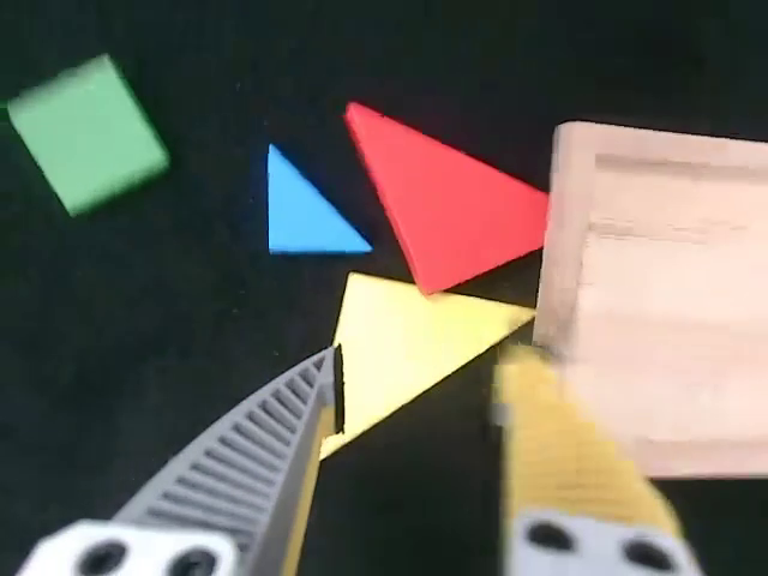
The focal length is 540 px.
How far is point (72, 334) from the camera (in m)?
0.196
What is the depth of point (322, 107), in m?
0.196
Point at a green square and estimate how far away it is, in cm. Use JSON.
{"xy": [88, 136], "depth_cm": 18.2}
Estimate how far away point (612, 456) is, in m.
0.094
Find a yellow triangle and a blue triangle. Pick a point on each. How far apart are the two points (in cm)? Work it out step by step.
Yellow triangle: pixel (403, 348), depth ≈ 19.7 cm
Blue triangle: pixel (299, 210), depth ≈ 18.7 cm
Offset across the image ≈ 6.1 cm
Depth offset = 19.7 − 18.7 = 1.0 cm
Total distance = √(offset across the image² + depth offset²) = √(6.1² + 1.0²) = 6.2 cm
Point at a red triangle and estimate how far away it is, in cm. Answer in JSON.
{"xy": [444, 215], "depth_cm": 18.9}
